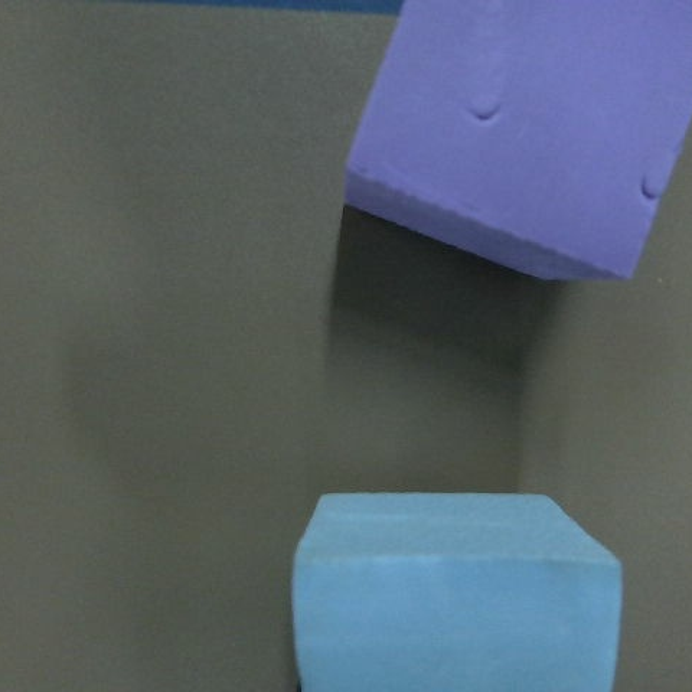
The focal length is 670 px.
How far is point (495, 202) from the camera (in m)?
0.130
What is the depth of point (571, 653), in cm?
12.5
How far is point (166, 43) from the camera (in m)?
0.179
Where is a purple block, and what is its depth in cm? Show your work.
Pixel: (521, 136)
Opposite edges: (389, 49), (676, 154)
Span in pixels = √((676 − 389)² + (154 − 49)²) = 306 px
Physical span ≈ 6.0 cm
Distance = focal length × physical span / span in pixels = 670 × 6.0 / 306 = 13.1 cm
